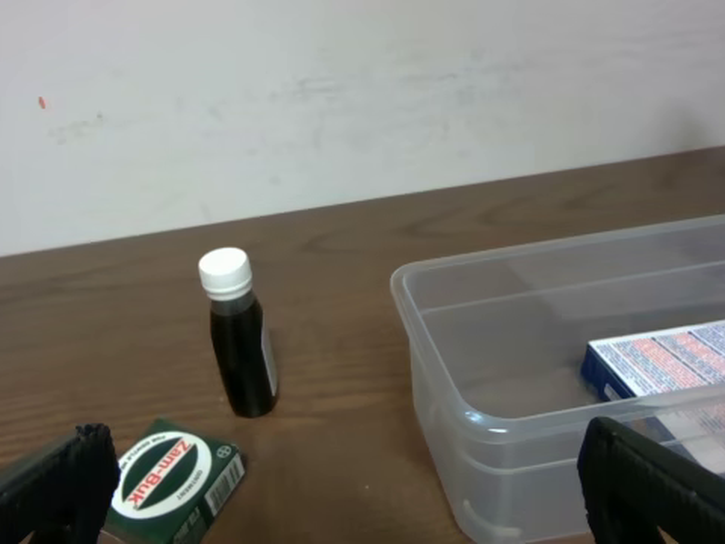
Looking at the image, the white cap @ [222, 265] is positioned relative to the green Zam-Buk box @ [183, 470] in this vertical direction: up.
With the camera unmoved, the horizontal direction the green Zam-Buk box @ [183, 470] must move in to be centred is right.
To be in the horizontal centre of the wrist-camera image, the white cap @ [222, 265] would need to be nudged to the right.
